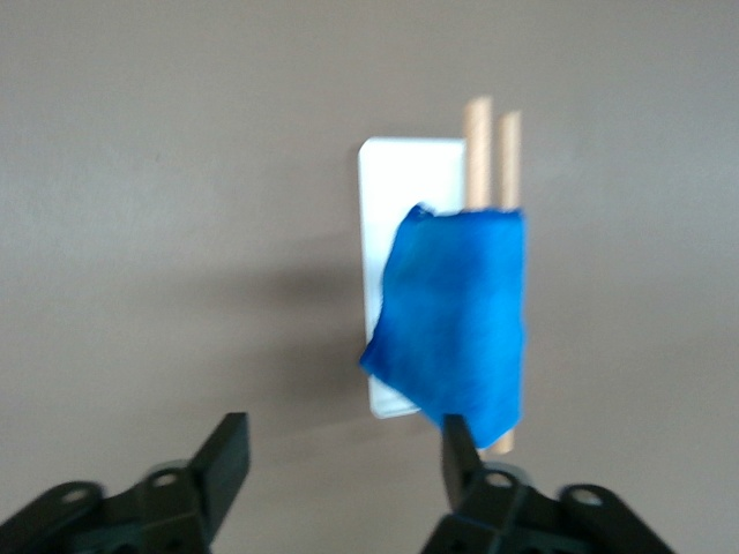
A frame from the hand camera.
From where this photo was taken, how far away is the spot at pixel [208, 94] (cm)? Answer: Its depth is about 35 cm.
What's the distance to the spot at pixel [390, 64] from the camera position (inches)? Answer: It's about 15 in away.
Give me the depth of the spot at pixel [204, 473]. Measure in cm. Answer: Around 12 cm.
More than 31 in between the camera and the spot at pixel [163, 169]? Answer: No
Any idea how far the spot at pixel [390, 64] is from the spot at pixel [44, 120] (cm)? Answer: The distance is about 27 cm.
